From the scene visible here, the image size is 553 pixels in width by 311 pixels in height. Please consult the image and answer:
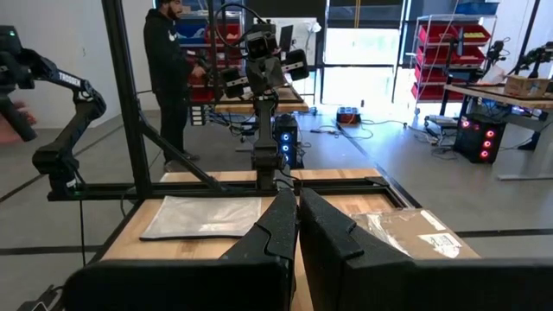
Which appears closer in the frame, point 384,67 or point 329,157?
point 329,157

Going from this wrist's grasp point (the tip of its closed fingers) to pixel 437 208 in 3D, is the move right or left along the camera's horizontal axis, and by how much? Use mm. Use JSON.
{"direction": "right", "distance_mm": 1298}

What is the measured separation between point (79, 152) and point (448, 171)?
4107 mm

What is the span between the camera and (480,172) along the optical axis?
2845 millimetres

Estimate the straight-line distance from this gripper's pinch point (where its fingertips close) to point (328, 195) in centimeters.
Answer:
74.8

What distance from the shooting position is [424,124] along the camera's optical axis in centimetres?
410.9

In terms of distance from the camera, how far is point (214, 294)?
0.121 feet

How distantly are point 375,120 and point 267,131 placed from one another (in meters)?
4.119

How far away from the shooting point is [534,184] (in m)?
2.611

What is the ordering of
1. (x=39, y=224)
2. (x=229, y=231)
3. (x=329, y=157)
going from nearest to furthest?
(x=229, y=231) → (x=39, y=224) → (x=329, y=157)

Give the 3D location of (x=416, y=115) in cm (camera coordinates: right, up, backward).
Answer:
(220.0, 58.1, -432.8)

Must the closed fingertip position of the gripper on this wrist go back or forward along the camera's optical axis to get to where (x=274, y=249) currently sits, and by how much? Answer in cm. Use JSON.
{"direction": "back", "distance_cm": 4.7}

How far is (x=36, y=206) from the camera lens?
7.586 ft

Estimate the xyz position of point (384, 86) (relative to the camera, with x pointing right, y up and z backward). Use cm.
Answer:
(180.2, 108.6, -461.4)

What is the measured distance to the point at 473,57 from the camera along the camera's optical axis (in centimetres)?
367.8

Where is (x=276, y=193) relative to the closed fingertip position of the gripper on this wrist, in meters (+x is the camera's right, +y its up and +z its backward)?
(-0.003, -0.102, -0.721)

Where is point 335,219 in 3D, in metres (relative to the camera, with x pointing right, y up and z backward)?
(0.017, -0.018, -0.077)

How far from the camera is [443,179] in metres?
2.704

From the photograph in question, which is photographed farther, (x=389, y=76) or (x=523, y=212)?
(x=389, y=76)

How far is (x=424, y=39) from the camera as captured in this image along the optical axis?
400.3 cm

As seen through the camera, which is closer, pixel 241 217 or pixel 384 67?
pixel 241 217

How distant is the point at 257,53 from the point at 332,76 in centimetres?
410.9

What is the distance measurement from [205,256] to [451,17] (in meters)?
4.592

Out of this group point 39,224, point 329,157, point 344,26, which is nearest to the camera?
point 39,224

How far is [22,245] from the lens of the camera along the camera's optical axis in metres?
1.872

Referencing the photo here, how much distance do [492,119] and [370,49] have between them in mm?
2073

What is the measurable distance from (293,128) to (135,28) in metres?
2.812
